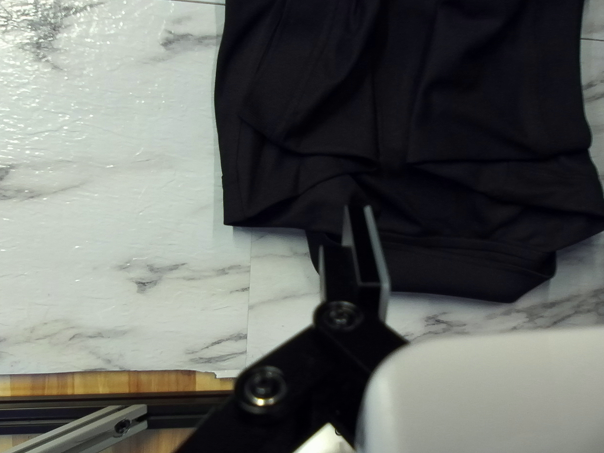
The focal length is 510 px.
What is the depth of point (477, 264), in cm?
38.2
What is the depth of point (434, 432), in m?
0.07
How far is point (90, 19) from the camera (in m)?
0.35
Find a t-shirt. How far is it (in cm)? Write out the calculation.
Position in the image: (465, 118)
Edge pixels: (217, 127), (588, 127)
Span in the image = 588 − 217 = 371 px
Physical span ≈ 27.7 cm
Distance from the camera = focal length × physical span / span in the image = 510 × 27.7 / 371 = 38.1 cm
